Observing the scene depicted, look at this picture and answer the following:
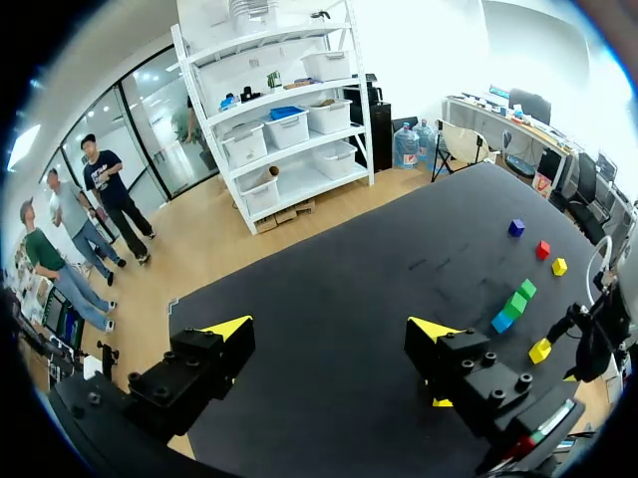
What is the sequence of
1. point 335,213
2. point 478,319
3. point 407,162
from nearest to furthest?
point 478,319 < point 335,213 < point 407,162

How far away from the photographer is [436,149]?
1481 mm

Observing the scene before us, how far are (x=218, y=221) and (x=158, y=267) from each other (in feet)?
2.60

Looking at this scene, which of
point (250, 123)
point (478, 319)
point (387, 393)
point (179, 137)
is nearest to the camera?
point (387, 393)

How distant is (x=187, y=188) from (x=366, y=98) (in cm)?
269.5

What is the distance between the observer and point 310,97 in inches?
57.99

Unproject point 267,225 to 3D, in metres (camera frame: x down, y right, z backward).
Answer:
(-0.141, -0.482, -1.609)

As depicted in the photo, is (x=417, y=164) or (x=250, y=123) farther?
(x=417, y=164)

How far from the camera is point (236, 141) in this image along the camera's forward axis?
1.11 metres

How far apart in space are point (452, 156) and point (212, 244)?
2178 millimetres

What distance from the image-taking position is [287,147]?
4.269ft

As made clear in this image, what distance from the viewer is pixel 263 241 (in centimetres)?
154.2

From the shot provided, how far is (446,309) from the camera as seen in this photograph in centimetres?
30.5

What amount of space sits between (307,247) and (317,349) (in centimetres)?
21.8

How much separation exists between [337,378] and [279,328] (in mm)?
131

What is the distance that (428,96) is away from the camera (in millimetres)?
1791

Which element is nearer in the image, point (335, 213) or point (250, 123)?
point (250, 123)

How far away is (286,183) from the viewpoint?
5.603ft

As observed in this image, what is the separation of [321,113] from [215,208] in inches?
57.83

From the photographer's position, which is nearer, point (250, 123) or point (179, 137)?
point (250, 123)

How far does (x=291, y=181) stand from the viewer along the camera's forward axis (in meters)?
1.72

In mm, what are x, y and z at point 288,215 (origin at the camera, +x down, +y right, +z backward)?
(-219, -316, -1626)

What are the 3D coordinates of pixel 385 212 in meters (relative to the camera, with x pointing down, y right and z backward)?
(-0.074, 0.136, -0.487)
